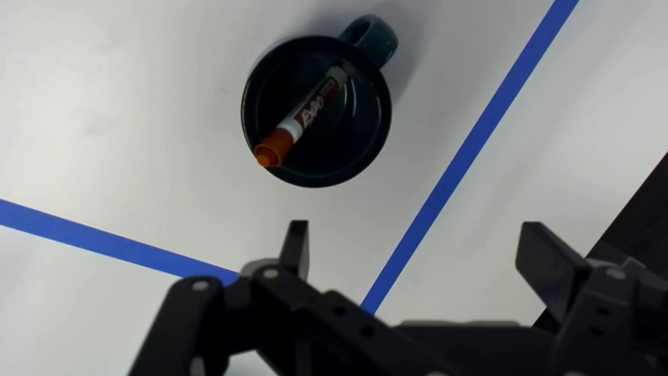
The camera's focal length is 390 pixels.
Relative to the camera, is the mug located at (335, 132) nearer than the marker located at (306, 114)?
No
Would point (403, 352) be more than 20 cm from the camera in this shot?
No
